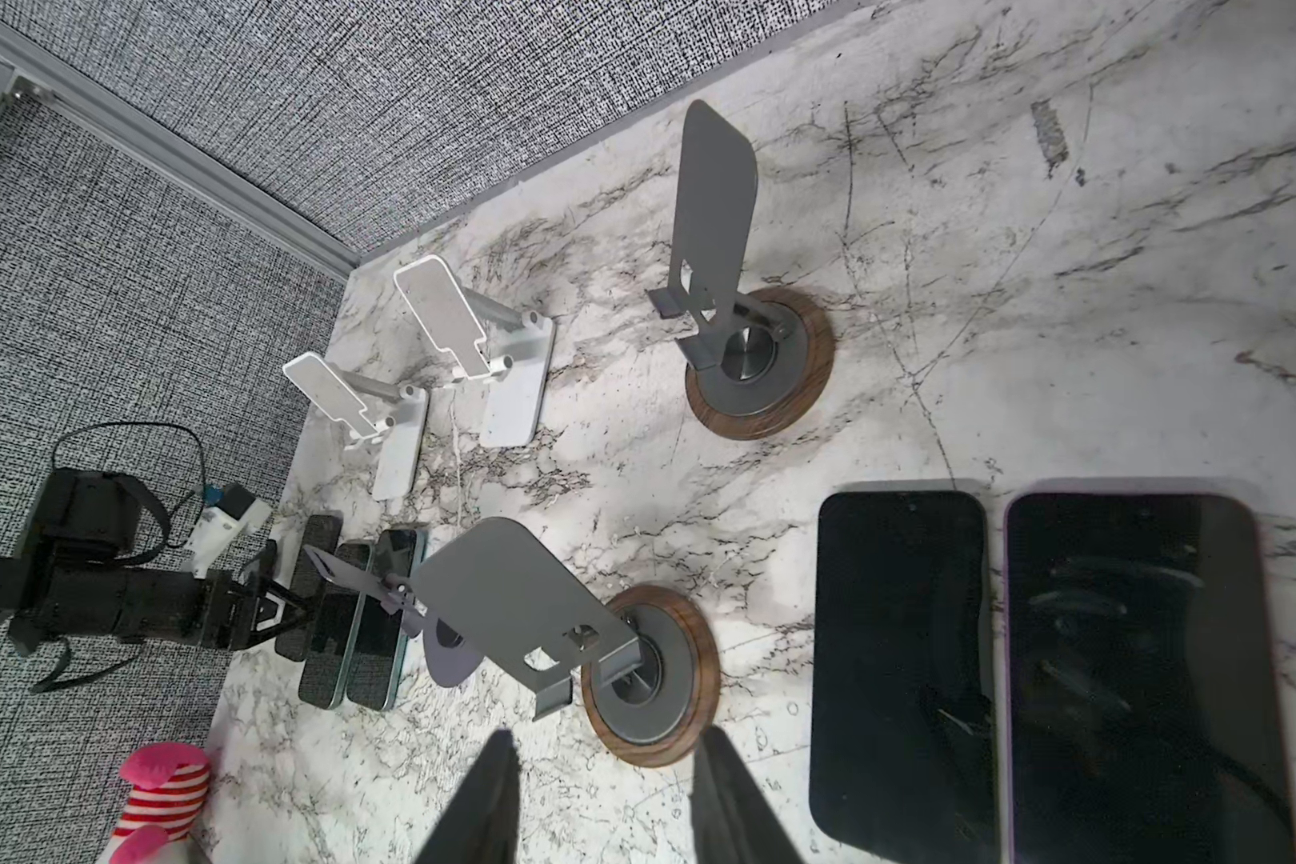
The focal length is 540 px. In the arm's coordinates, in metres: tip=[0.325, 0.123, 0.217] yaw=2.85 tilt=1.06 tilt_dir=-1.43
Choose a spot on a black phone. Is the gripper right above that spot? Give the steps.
Black phone: pixel (902, 734)
Where the gripper would land: (872, 749)
Error right in the picture ≈ 0.013 m
Error up in the picture ≈ 0.006 m
Picture right, in the arm's axes = (cos(yaw), sin(yaw)) = (cos(2.85), sin(2.85)) = (-0.958, 0.287)
Picture up, in the arm's axes = (-sin(yaw), cos(yaw)) = (-0.287, -0.958)
Move = error right * picture right + error up * picture up = 0.013 * (-0.958, 0.287) + 0.006 * (-0.287, -0.958) = (-0.014, -0.002) m
Goal = tip + move = (0.325, 0.123) + (-0.014, -0.002) = (0.311, 0.121) m
Length of the move = sqrt((-0.014)^2 + (-0.002)^2) = 0.014 m
Lined up (within 0.02 m)? 0.014 < 0.02, so yes
